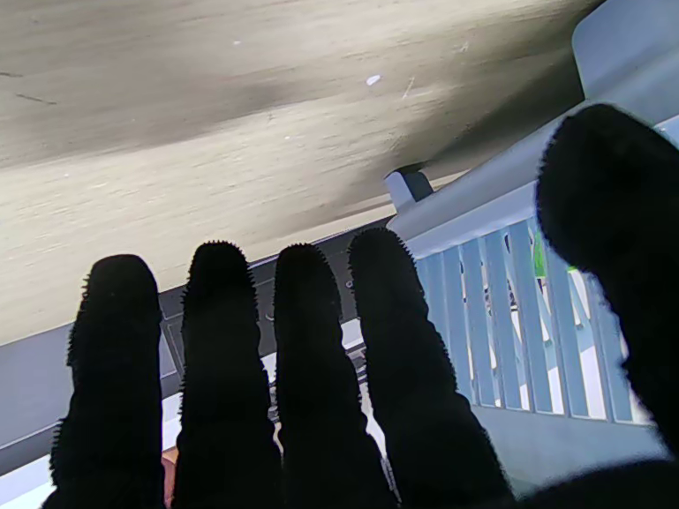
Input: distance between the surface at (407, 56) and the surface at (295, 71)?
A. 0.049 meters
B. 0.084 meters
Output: A
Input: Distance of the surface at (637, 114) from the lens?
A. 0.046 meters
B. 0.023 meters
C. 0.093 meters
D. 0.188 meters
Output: D
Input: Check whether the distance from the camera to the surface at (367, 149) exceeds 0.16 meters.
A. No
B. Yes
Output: B
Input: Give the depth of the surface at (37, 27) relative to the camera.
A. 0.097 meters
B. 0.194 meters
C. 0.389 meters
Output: A
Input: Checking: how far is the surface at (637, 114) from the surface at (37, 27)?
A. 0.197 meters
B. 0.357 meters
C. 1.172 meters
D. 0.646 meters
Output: A
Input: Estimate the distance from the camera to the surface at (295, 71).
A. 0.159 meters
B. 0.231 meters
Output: A
